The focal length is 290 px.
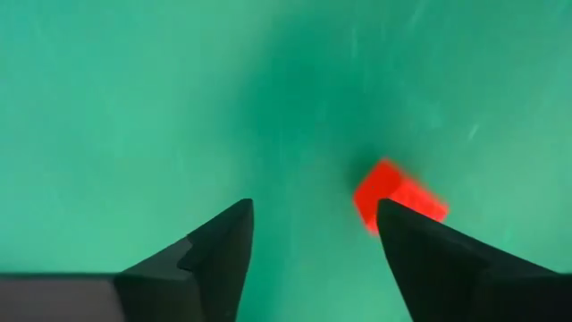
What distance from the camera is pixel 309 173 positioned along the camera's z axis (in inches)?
6.53

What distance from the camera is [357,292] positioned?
0.647 feet

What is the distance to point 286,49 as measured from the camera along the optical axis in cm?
14.3

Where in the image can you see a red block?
[398,194]

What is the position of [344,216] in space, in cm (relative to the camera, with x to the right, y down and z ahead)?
(3.4, 3.2, 17.7)

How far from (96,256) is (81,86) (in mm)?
104

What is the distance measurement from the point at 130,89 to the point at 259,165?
77 millimetres

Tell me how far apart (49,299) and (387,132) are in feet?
0.506

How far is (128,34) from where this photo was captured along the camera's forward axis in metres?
0.138

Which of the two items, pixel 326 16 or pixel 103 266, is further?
pixel 103 266

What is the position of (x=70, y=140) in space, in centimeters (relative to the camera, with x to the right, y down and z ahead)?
(-11.7, -1.2, 15.4)

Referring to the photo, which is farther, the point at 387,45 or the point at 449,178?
the point at 449,178

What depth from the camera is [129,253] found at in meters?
0.179

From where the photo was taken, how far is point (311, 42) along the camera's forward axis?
0.143 m

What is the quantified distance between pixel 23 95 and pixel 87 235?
84 mm

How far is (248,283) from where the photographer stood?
190 millimetres

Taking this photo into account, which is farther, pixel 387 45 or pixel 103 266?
pixel 103 266

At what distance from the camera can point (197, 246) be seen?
0.068 metres
